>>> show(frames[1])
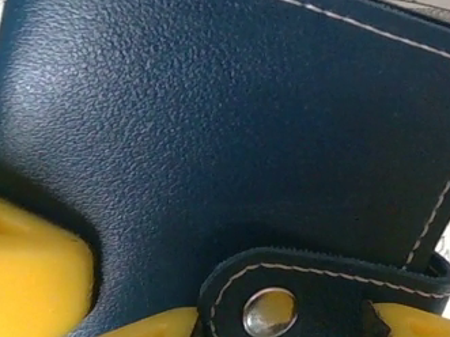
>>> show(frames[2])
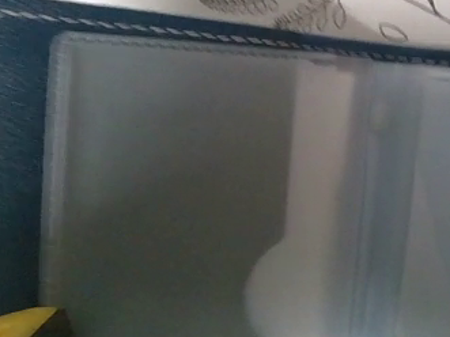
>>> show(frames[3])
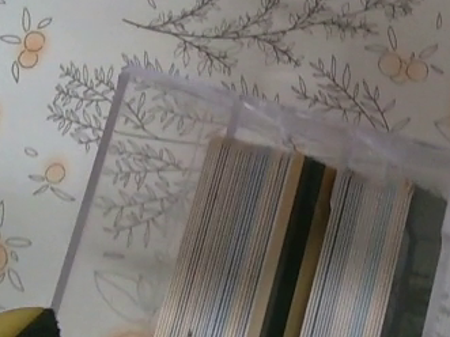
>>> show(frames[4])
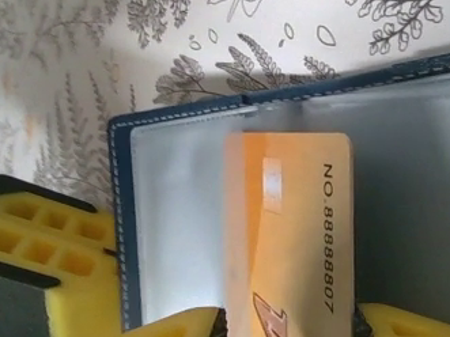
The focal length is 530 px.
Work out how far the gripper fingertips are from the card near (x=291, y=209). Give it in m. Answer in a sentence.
The gap from the gripper tips to the card near (x=291, y=209) is around 0.021 metres.
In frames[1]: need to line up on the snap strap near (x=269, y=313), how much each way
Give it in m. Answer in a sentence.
The lateral and vertical move bringing the gripper in line with the snap strap near (x=269, y=313) is 0.003 metres to the left and 0.008 metres up.
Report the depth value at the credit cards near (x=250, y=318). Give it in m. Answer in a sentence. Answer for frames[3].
The depth of the credit cards near (x=250, y=318) is 0.132 metres.
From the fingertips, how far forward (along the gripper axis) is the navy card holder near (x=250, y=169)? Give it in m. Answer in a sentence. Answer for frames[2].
The along-axis distance from the fingertips to the navy card holder near (x=250, y=169) works out to 0.036 metres.
